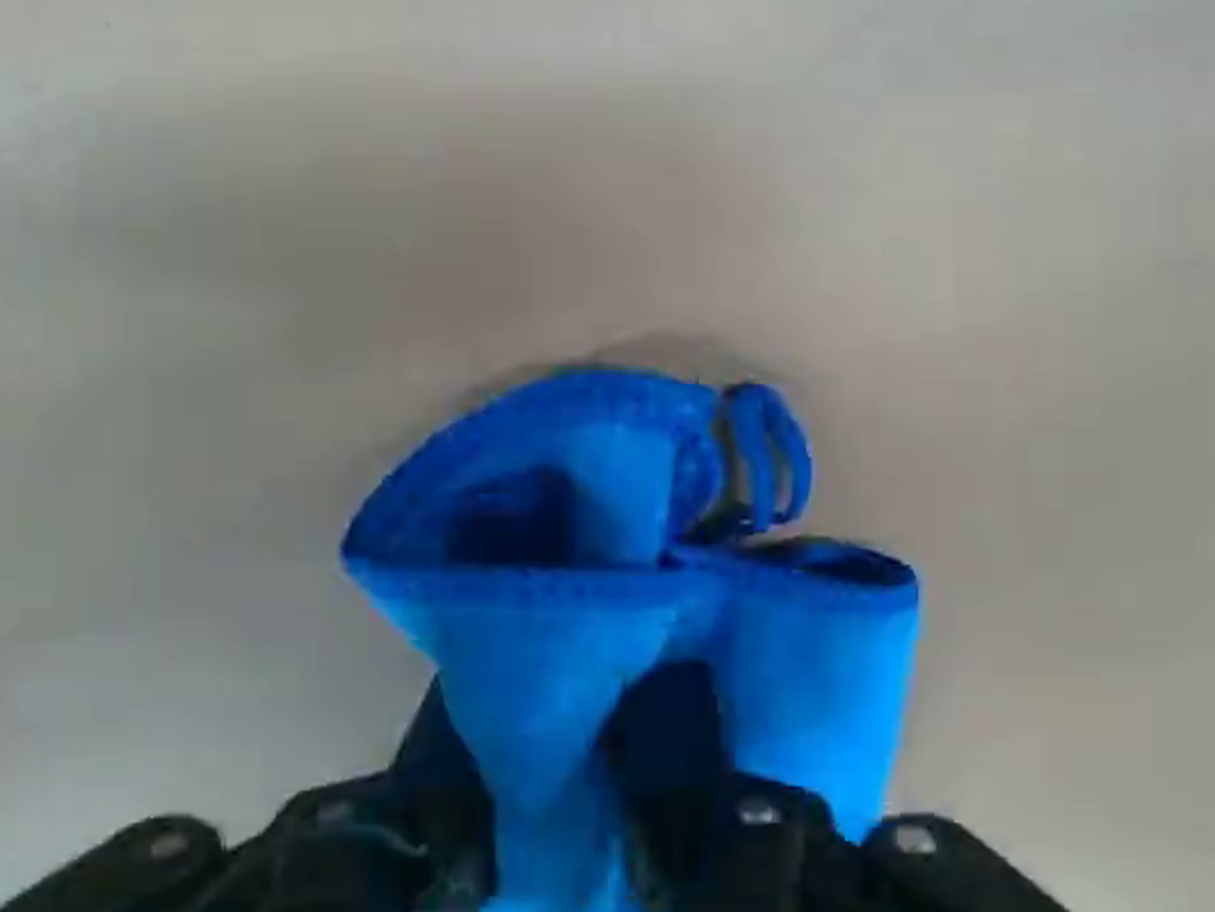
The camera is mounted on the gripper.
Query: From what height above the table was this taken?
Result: roughly 16.0 cm
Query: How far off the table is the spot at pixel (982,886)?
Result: roughly 9.7 cm
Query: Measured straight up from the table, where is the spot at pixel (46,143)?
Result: roughly 0.0 cm
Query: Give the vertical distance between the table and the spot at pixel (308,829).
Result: roughly 8.6 cm
